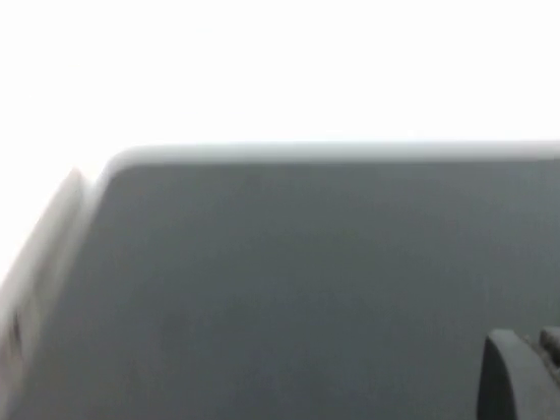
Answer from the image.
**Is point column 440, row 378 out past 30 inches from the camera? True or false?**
false

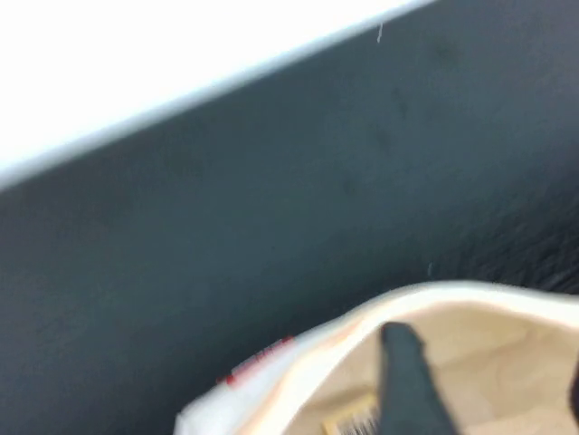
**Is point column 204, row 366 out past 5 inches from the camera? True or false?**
true

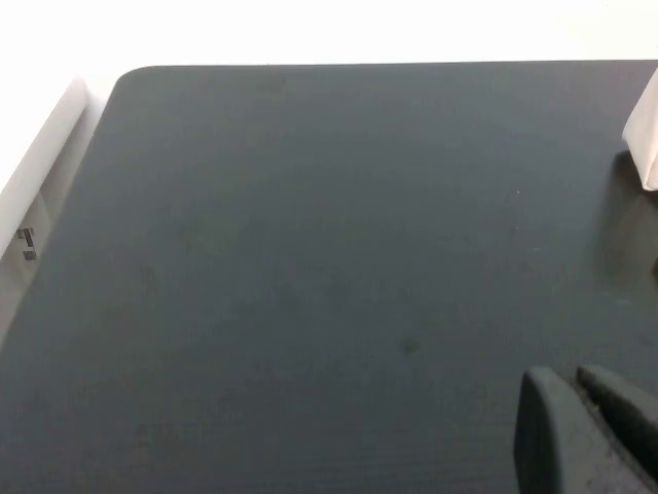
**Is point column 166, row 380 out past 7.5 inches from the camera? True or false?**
true

